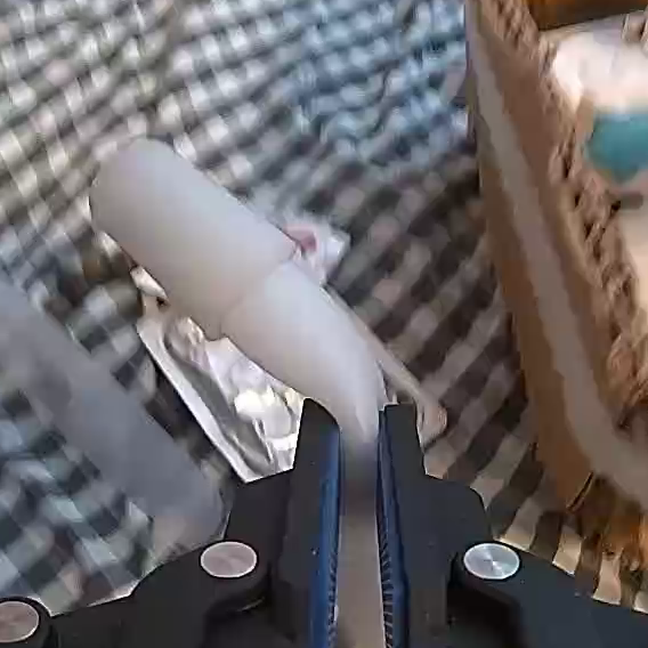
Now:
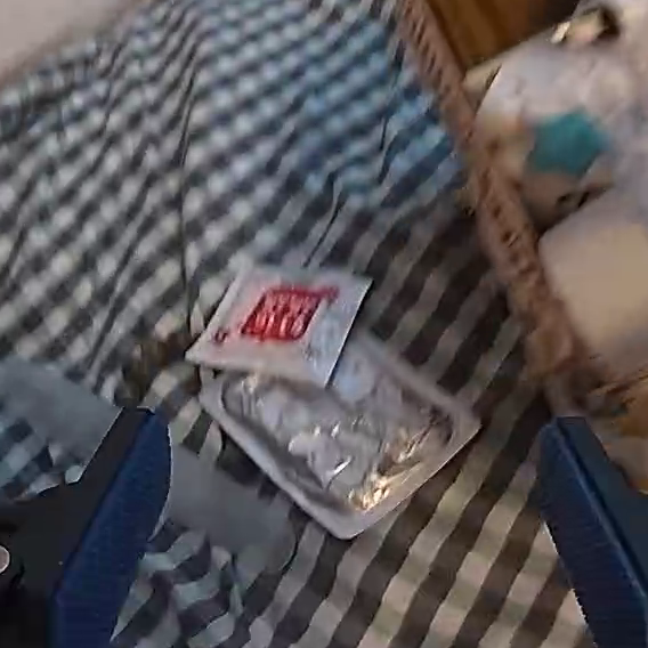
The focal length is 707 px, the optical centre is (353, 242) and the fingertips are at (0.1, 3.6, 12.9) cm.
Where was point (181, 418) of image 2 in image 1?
[112, 345]
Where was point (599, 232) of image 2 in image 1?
out of view
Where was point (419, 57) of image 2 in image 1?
[493, 9]
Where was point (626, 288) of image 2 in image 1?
out of view
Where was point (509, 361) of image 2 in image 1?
[484, 357]
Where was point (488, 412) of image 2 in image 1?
[457, 408]
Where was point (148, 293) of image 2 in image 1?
[100, 199]
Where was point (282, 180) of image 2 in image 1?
[267, 109]
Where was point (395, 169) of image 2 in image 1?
[391, 126]
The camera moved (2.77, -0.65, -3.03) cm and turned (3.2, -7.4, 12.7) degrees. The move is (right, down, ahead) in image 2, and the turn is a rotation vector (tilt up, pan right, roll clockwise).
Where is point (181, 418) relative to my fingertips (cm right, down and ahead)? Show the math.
Same point in image 1: (112, 345)
Lens distortion: small
Corrected for the turn = (112, 345) rotated by (-3.2, 7.4, -12.7) degrees = (239, 421)
Shift in x = 239 - 181 = 58 px
Pixels from centre = 239 - 353 = -114 px
Depth = (focal length · move right - pixels from centre · move ahead) / shift = (707 · 2.77 - (-114) · (-3.03)) / 58 = (1958.39 - 345.42) / 58 = 1612.97 / 58 = 27.8 cm
Right of the camera ≈ -7.1 cm
Down from the camera ≈ 7.2 cm
From the fingertips = (right, down, depth) - fingertips = (-7.1, 7.2, 27.8) - (0.1, 3.6, 12.9) = (-7.2, 3.6, 14.9) cm
Would closing now pinch that exact spot? no
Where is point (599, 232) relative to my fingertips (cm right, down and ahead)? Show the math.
Same point in image 1: out of view, so can't triangulate
Depth ≈ 18.4 cm
Right of the camera ≈ 6.7 cm
Down from the camera ≈ -0.3 cm
From the fingertips = (right, down, depth) - fingertips = (6.7, -0.3, 18.4) - (0.1, 3.6, 12.9) = (6.6, -3.9, 5.5) cm
Would closing now pinch that exact spot? no
